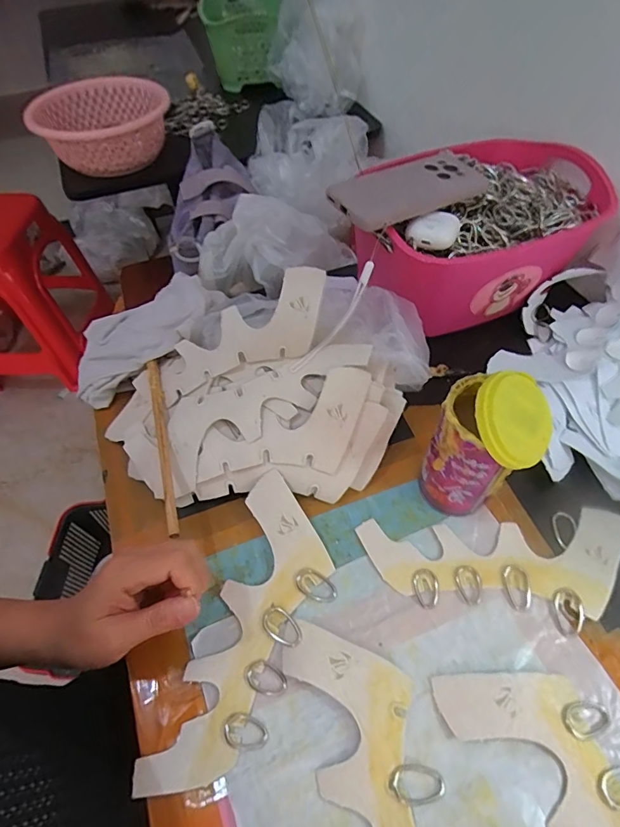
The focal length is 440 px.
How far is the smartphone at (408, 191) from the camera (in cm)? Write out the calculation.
Edges: (341, 211), (473, 167)
True span parallel to the image plane ≈ 14.1 cm
Span in the image = √((473 − 341)² + (211 − 167)²) = 139 px
Depth = focal length × true span / span in the image = 440 × 14.1 / 139 = 44.6 cm
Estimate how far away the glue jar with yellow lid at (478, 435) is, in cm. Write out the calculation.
Edges: (472, 375), (472, 513)
True span parallel to the image plane ≈ 10.8 cm
Span in the image = 513 − 375 = 138 px
Depth = focal length × true span / span in the image = 440 × 10.8 / 138 = 34.4 cm
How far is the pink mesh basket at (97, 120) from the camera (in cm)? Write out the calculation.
Edges: (24, 124), (165, 124)
True span parallel to the image plane ≈ 24.6 cm
Span in the image = 165 − 24 = 141 px
Depth = focal length × true span / span in the image = 440 × 24.6 / 141 = 76.8 cm
